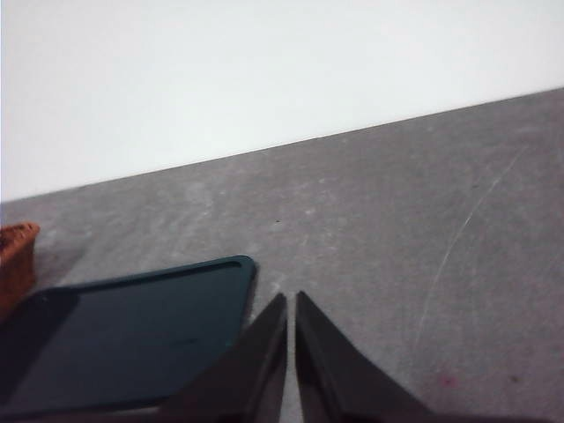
[INFO] sideways alignment to the dark rectangle at (133,335) (inches; use signs: + is right): -5.4
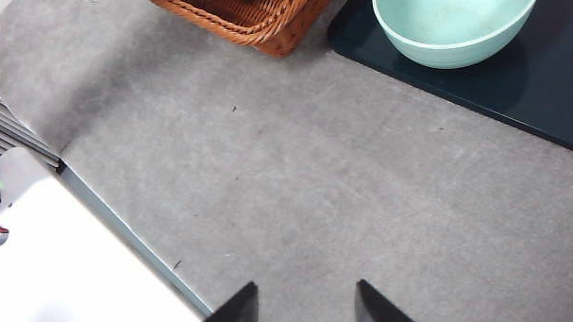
[INFO] sideways alignment to the bowl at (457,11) (inches; use signs: + is right): 5.2
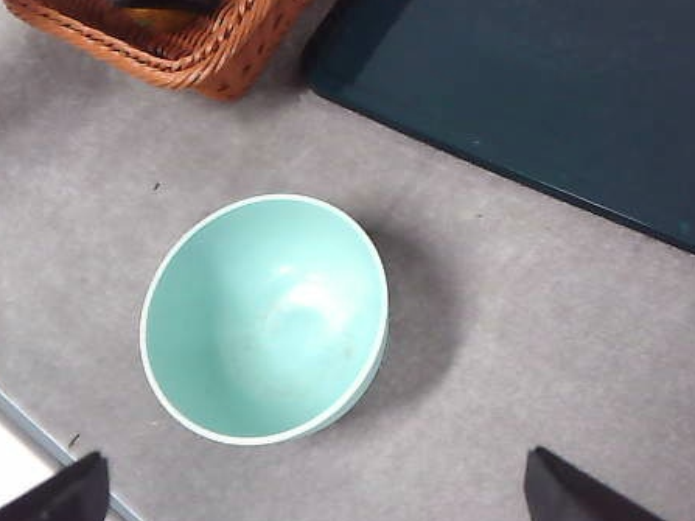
[INFO] sideways alignment to the bowl at (266,314) (inches; use signs: + is right): -1.1
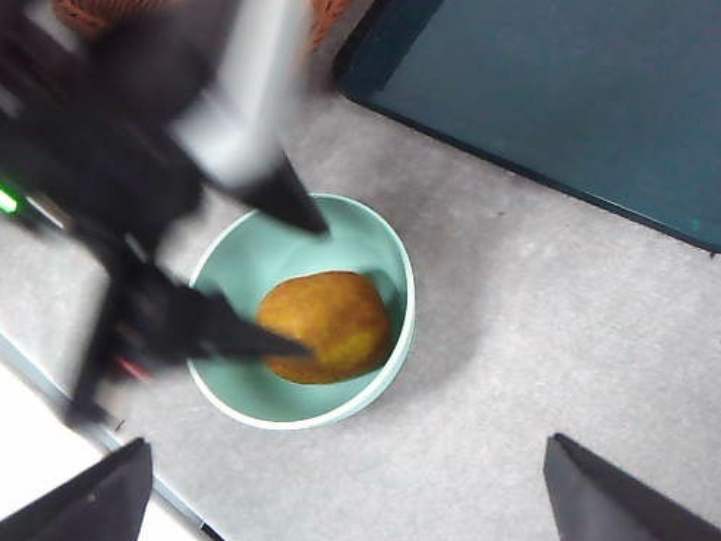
[INFO] sideways alignment to the bowl at (381,264) (inches; positive means right): 0.7
